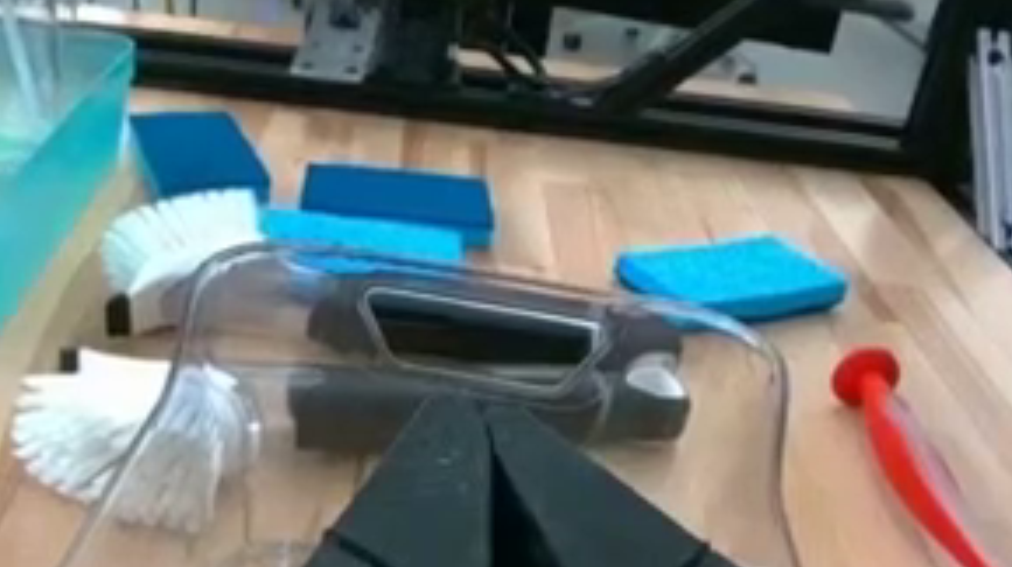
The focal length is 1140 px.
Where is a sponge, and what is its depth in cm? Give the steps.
Location: (197, 155)
Endpoints: (138, 157), (257, 157)
Span in pixels = 257 - 138 = 119 px
Real span ≈ 6.7 cm
Distance from the camera = focal length · real span / span in pixels = 1140 · 6.7 / 119 = 64.2 cm
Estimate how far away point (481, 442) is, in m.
0.094
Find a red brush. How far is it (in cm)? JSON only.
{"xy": [866, 372], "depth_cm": 51.2}
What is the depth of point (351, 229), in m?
0.600
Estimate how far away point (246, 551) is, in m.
0.400
